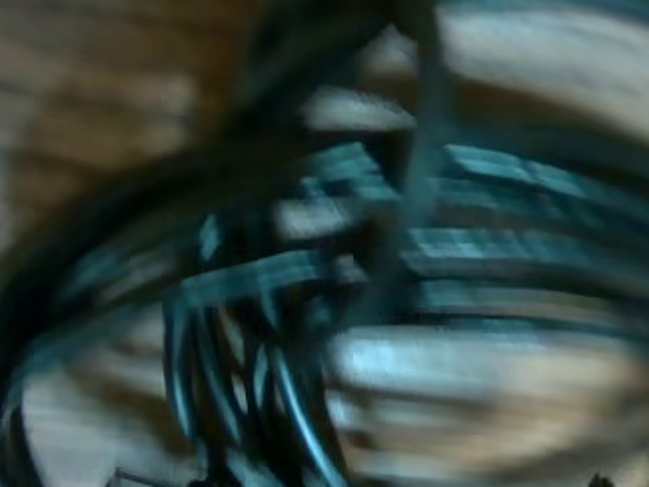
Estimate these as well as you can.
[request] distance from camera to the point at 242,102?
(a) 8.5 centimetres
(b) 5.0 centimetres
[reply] a
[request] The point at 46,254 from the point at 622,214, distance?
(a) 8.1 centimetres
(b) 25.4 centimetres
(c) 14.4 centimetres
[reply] a
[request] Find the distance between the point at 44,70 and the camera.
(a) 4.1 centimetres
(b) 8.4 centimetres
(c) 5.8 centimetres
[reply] b
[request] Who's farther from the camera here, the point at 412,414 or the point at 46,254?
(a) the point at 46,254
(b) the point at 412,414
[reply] b
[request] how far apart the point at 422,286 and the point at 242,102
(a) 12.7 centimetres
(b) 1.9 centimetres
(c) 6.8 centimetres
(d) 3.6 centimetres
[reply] d
